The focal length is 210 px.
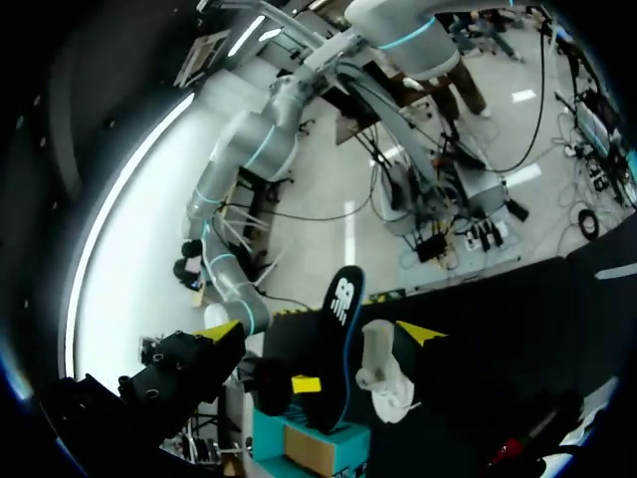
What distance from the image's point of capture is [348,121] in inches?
46.14

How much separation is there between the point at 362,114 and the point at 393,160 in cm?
81.4

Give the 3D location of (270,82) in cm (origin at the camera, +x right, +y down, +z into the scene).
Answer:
(-152.5, -503.8, 497.2)

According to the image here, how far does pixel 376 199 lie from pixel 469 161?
963 mm

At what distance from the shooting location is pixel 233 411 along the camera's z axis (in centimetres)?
209.9

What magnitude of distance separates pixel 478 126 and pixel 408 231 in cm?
120.3

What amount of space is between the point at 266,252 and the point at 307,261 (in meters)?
0.944

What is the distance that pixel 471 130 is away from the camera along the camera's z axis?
4.040ft

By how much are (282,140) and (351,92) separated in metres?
0.425

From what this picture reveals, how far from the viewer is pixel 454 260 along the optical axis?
1.021 meters

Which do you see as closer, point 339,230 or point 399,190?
point 399,190

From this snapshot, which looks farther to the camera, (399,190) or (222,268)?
(399,190)

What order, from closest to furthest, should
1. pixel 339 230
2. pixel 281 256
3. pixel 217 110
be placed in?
pixel 339 230, pixel 281 256, pixel 217 110

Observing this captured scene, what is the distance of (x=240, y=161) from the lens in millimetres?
415

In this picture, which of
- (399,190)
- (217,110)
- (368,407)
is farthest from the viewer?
(217,110)

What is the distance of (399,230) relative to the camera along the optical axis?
122.9 centimetres

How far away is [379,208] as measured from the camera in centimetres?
172.1

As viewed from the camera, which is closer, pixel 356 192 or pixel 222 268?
pixel 222 268

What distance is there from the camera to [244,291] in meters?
0.521

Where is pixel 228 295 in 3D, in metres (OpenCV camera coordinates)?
(-0.243, 0.136, 0.514)

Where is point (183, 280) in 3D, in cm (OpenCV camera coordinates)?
(-190.1, 50.2, 247.7)

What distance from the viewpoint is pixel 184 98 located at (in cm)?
270.2

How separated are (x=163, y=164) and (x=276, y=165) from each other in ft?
12.153
